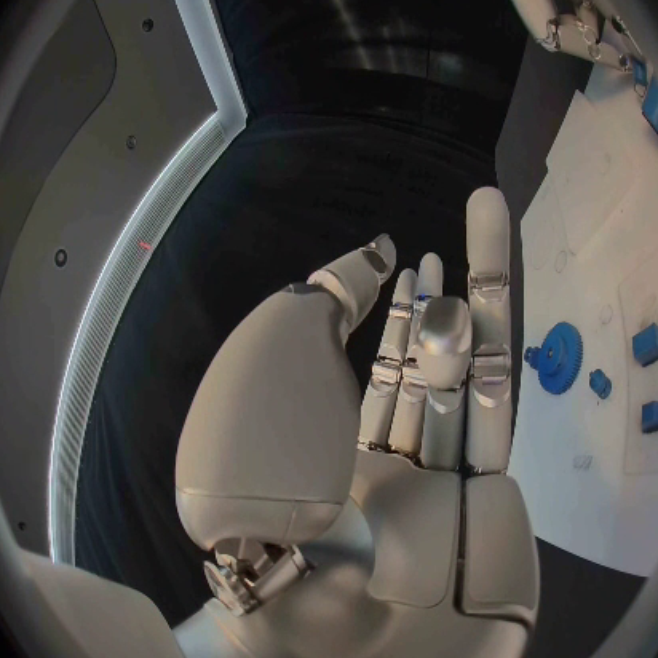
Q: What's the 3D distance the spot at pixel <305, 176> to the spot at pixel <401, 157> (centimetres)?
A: Approx. 41.4 centimetres
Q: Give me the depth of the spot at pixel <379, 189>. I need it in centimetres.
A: Approx. 74.5 centimetres
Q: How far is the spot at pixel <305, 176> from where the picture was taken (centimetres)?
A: Approx. 85.5 centimetres
